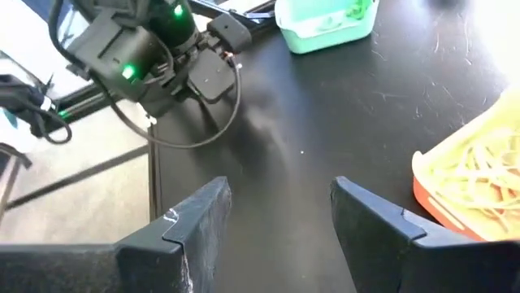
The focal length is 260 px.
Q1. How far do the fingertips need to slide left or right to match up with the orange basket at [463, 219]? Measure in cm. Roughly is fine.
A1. 16 centimetres to the right

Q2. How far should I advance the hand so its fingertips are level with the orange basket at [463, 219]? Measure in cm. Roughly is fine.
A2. 8 centimetres

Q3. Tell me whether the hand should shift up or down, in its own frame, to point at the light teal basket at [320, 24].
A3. up

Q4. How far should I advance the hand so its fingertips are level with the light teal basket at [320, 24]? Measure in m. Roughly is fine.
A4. 0.35 metres

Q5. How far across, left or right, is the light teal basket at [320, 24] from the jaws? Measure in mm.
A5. 85 millimetres to the right

